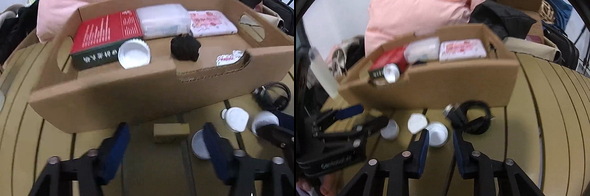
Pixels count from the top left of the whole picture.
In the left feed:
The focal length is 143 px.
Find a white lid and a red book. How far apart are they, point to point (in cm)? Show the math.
White lid: at (134, 54), depth ≈ 16.7 cm
Red book: at (106, 29), depth ≈ 18.6 cm
Difference in the image plane ≈ 6.6 cm
Depth difference = 18.6 - 16.7 = 1.9 cm
Distance = sqrt(difference in the image plane^2 + depth difference^2) = sqrt(6.6^2 + 1.9^2) = 6.9 cm
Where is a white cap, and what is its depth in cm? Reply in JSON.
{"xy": [198, 145], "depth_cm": 11.8}
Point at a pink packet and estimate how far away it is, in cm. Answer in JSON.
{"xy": [210, 22], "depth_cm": 24.0}
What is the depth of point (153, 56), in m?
0.200
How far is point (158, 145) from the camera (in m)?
0.126
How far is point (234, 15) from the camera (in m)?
0.244
